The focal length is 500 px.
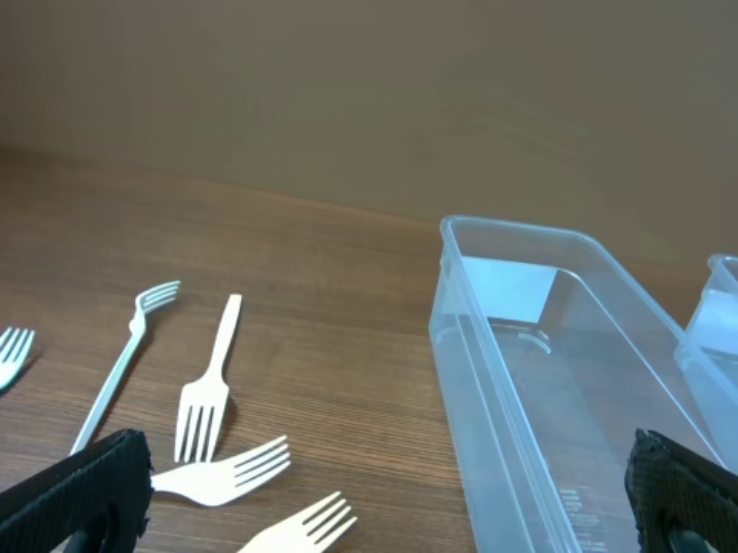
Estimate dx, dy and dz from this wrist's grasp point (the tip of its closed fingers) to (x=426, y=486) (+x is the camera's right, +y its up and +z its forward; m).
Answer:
(0.030, -0.089, 0.194)

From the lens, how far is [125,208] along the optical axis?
536 mm

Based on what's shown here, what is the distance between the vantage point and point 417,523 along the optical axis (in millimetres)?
268

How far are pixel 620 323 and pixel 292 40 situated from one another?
1.424 ft

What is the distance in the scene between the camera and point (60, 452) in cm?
27.6

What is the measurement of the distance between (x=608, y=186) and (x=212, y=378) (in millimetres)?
486

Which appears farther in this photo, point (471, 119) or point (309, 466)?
point (471, 119)

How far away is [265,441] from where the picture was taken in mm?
302

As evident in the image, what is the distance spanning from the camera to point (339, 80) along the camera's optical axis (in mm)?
554

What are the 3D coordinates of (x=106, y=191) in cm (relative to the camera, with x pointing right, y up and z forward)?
(-29.1, 9.5, 56.6)

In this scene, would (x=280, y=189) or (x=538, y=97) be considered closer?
(x=538, y=97)

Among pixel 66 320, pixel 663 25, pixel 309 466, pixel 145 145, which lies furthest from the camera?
pixel 145 145

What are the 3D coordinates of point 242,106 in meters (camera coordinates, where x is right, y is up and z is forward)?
(-0.146, 0.196, 0.582)

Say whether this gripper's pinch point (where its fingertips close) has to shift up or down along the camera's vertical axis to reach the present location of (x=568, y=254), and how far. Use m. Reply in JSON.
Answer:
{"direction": "up", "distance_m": 0.052}

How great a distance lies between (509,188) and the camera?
0.59 meters

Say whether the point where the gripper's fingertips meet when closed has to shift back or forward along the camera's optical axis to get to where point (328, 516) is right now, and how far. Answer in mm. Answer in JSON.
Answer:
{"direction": "forward", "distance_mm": 169}

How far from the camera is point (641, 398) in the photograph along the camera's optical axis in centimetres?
33.2

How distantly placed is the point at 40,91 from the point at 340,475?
59.0cm

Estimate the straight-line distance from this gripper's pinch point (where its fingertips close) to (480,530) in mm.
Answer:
200

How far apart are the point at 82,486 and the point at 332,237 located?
0.48 metres

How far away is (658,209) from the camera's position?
0.58 m

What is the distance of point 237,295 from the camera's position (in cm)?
42.6

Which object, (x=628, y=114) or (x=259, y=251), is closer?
(x=259, y=251)

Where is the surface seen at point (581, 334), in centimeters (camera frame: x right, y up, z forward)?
(17.5, -4.7, 40.1)

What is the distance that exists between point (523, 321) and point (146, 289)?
32.2cm

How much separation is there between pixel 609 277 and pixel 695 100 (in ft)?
0.97

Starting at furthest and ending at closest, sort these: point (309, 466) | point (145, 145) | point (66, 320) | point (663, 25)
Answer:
1. point (145, 145)
2. point (663, 25)
3. point (66, 320)
4. point (309, 466)
